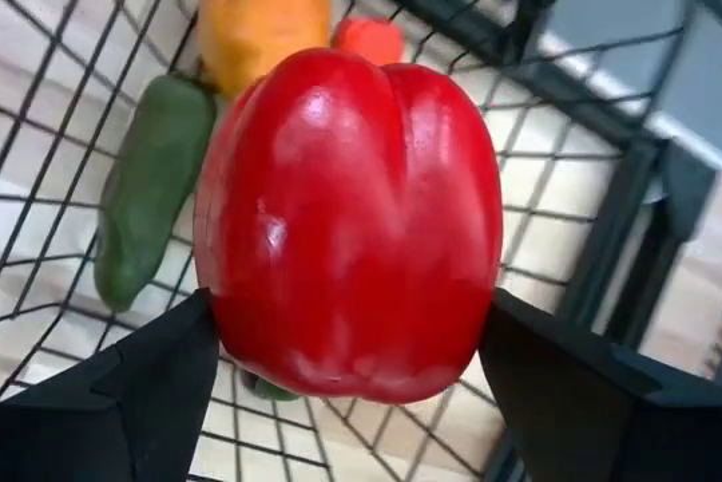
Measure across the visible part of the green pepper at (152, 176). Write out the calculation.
Actual size ≈ 12.5 cm
Edges: (102, 300), (194, 76)
Size in the image = sqrt((194 - 102)^2 + (300 - 76)^2) = 242 px
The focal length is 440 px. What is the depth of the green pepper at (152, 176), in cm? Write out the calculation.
Depth = focal length * actual size / size in the image = 440 * 12.5 / 242 = 22.7 cm
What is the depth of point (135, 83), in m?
0.236
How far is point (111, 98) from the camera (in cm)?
23.2
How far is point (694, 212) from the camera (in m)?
0.346
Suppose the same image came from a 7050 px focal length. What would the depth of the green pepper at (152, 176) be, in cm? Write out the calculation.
Depth = focal length * actual size / size in the image = 7050 * 12.5 / 242 = 364.2 cm
